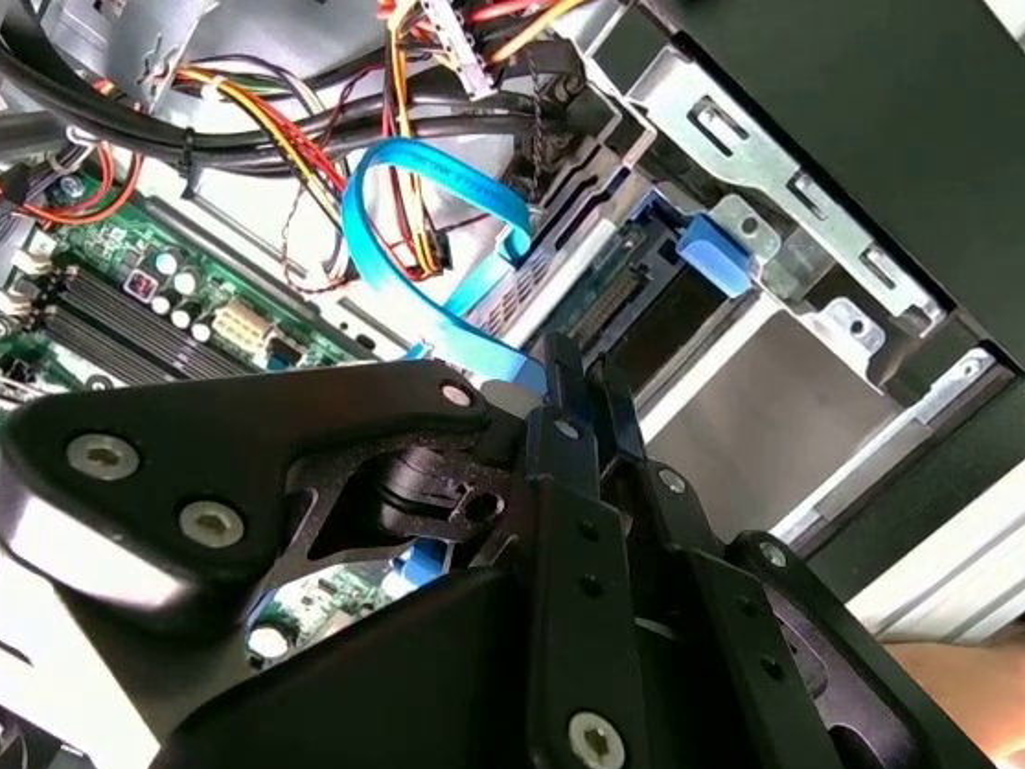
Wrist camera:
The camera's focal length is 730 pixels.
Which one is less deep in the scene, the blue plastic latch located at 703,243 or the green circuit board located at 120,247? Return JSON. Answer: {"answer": "blue plastic latch"}
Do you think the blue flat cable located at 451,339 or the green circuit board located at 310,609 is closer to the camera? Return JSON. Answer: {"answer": "blue flat cable"}
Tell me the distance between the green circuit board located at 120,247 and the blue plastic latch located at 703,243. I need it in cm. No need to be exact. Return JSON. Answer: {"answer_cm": 24}
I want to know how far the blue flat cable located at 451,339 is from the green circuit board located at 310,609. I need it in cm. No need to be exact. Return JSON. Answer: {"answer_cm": 26}
